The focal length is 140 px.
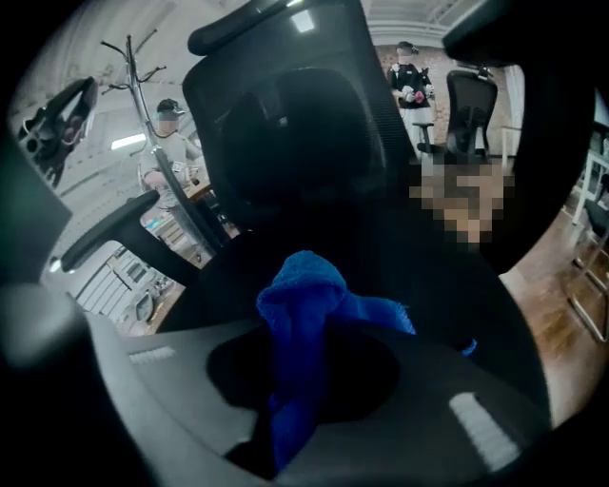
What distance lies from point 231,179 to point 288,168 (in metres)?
0.142

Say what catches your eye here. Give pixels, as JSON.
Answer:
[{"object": "blue cloth", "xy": [304, 296]}]

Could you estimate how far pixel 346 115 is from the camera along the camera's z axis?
0.198 metres

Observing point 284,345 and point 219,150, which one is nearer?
point 284,345

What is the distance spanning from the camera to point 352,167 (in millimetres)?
257

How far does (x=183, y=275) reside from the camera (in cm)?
25.8

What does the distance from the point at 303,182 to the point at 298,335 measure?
0.908 ft

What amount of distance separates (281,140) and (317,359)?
1.045 ft

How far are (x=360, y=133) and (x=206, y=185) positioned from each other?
29.71 inches

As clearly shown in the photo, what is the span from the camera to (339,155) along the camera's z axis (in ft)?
0.804

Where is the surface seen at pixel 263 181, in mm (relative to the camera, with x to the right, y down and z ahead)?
(-95, -135, 295)

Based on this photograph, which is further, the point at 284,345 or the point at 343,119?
the point at 343,119

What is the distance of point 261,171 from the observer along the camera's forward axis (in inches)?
11.10

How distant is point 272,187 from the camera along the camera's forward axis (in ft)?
0.997

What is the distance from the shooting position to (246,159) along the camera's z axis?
10.56 inches

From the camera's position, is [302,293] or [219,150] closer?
[302,293]

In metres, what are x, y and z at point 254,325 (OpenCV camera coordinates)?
(-0.029, 0.046, 0.071)

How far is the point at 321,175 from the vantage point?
274 millimetres
